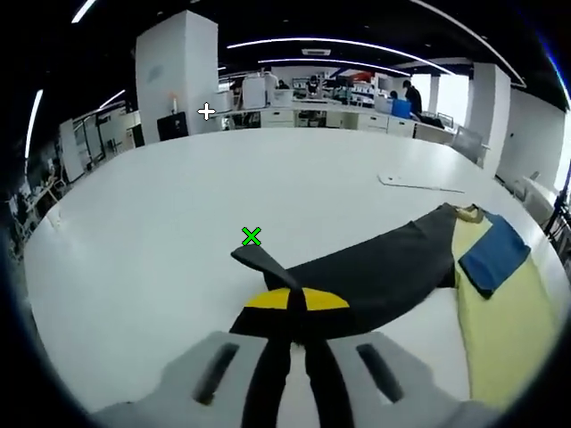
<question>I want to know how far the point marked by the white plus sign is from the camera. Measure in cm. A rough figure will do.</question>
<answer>The depth is 219 cm.</answer>
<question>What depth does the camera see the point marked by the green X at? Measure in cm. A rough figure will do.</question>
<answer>The point marked by the green X sits about 27 cm away.</answer>
